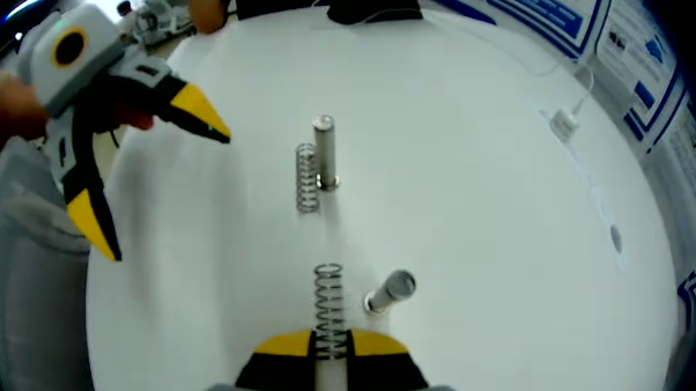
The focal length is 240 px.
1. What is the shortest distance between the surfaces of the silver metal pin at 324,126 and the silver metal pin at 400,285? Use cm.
About 7.4 centimeters.
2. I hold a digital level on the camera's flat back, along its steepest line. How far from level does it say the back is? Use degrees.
About 33°.
